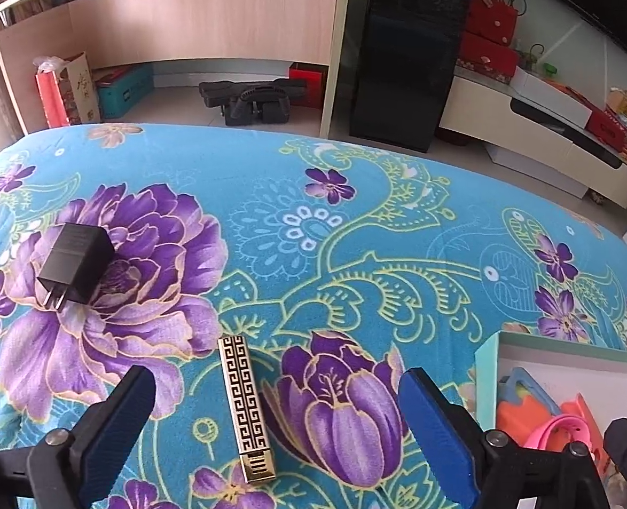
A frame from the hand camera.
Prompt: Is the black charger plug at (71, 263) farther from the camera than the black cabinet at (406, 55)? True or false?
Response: False.

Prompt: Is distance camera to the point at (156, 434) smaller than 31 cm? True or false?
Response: True.

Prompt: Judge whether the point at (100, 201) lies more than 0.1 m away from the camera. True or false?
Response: True.

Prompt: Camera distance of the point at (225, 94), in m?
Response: Roughly 1.052 m.

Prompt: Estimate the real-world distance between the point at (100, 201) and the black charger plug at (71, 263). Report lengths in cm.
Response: Roughly 9.5 cm.

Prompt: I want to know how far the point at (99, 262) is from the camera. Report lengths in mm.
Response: Roughly 194 mm.

